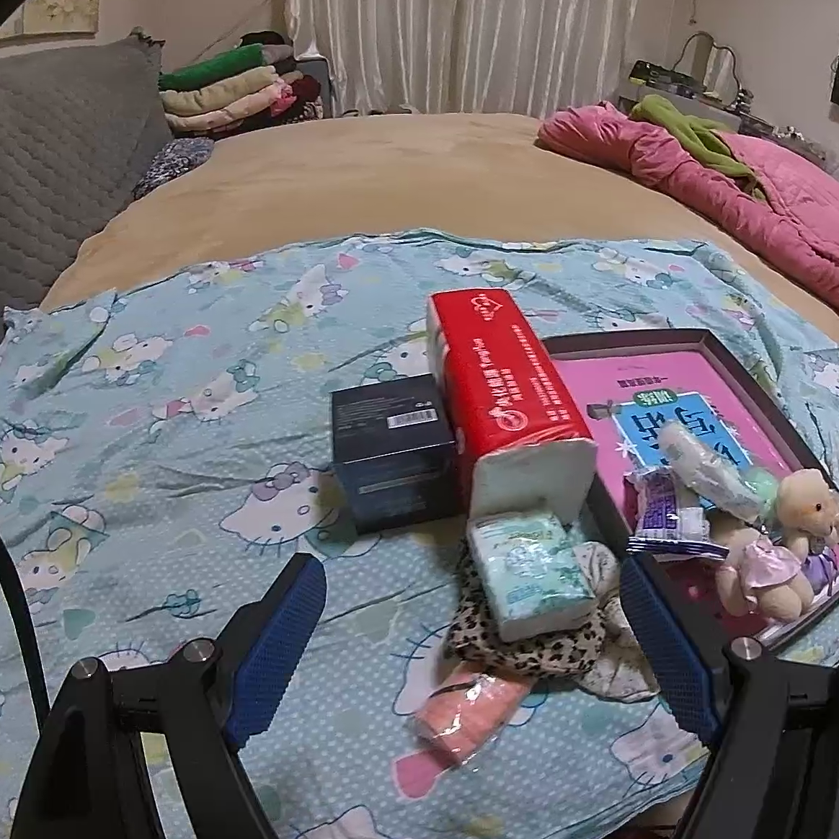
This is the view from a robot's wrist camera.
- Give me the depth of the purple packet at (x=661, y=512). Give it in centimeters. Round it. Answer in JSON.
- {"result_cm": 24}
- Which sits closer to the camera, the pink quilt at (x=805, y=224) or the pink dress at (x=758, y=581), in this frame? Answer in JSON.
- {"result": "pink dress"}
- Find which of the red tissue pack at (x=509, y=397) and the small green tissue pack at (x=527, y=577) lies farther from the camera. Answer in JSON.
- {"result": "red tissue pack"}
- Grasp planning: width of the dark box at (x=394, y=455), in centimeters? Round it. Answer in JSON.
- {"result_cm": 7}
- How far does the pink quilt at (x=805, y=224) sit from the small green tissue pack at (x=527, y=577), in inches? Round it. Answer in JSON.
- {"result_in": 39}
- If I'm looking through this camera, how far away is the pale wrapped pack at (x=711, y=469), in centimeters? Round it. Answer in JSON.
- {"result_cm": 23}
